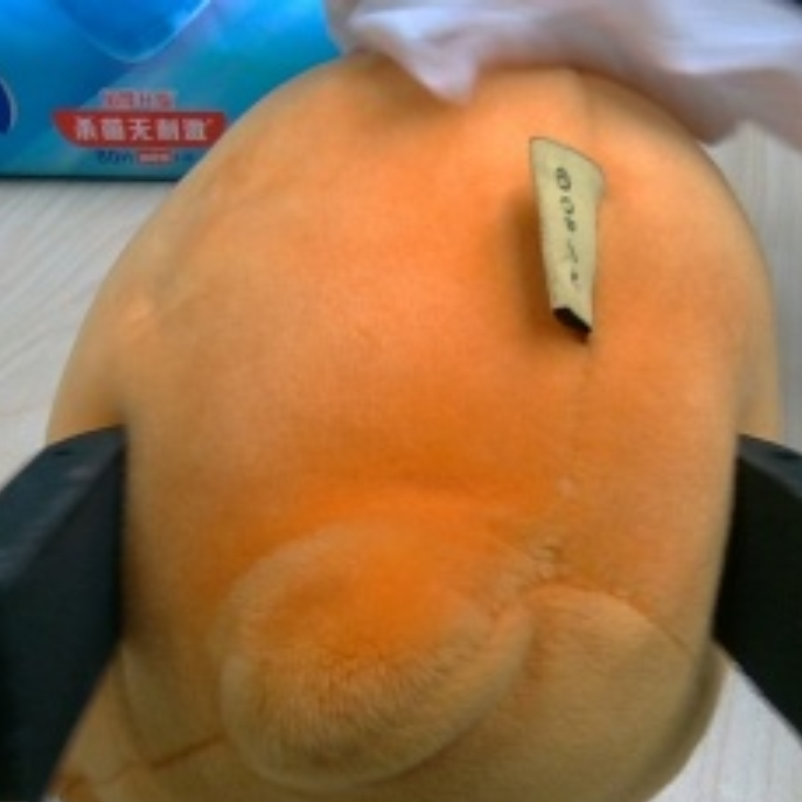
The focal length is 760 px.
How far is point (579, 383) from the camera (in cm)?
7.6
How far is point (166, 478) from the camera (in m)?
0.08
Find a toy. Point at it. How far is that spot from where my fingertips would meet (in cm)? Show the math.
Where the fingertips would meet: at (408, 471), depth ≈ 11.4 cm
Toy: at (390, 436), depth ≈ 7.5 cm
Ahead = object depth - fingertip depth = 7.5 - 11.4 = -3.9 cm
Right of the fingertips ≈ -0.5 cm
Down from the fingertips ≈ -0.6 cm
Straight-line distance = √(ahead² + right² + down²) = √((-3.9)² + (-0.5)² + (-0.6)²) = 4.0 cm
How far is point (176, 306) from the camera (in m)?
0.09
